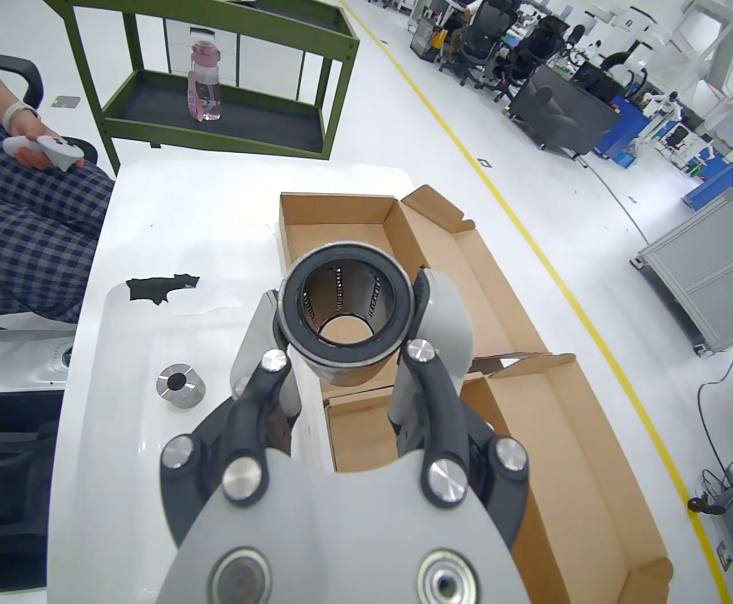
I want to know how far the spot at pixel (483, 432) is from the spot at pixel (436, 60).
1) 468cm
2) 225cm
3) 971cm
1

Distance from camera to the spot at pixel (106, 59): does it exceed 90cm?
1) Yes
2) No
1

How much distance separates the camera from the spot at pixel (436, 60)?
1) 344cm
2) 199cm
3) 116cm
1

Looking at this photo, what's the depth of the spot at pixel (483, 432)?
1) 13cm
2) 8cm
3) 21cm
2

